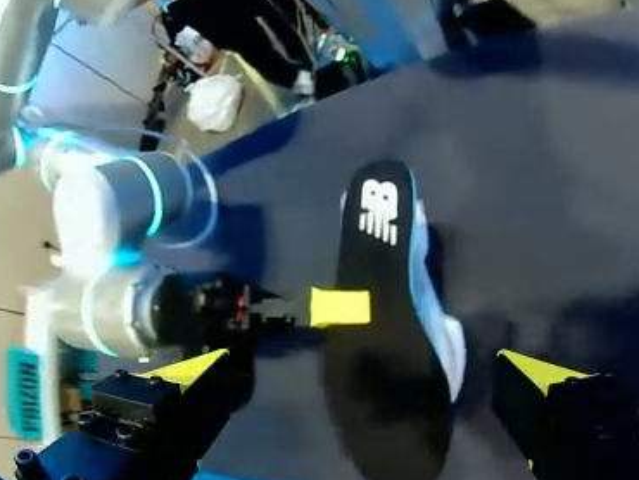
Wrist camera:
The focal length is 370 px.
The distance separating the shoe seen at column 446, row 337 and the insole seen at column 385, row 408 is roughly 7 in.
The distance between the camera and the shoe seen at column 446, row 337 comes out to 15 in.
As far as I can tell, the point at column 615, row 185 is 14 in from the camera.
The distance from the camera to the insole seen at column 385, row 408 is 9 in.
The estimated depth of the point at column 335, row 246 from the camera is 21 in.
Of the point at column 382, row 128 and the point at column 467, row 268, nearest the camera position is the point at column 467, row 268.
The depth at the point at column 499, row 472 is 14 in.
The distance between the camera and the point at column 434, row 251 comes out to 18 in.
